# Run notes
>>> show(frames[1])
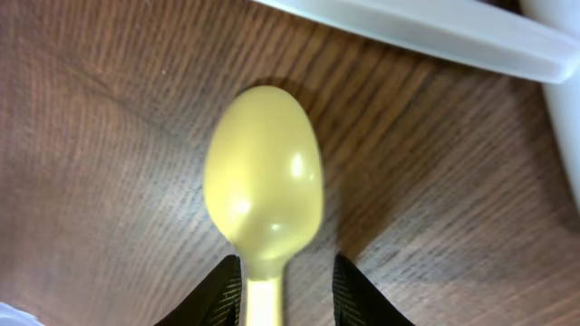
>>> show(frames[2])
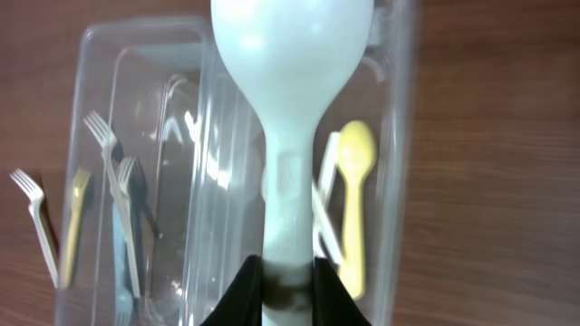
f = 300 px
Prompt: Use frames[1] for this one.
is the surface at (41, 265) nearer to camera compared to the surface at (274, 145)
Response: no

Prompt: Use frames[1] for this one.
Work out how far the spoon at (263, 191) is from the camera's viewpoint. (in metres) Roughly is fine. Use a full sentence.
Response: Relative to the camera, the spoon at (263, 191) sits at a depth of 0.07m.

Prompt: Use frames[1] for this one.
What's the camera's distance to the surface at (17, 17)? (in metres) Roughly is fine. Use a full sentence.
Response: From where the picture was taken, the surface at (17, 17) is about 0.08m away.

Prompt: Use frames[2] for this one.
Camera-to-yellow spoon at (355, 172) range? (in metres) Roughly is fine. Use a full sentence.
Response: The estimated depth of the yellow spoon at (355, 172) from the camera is 0.27m.

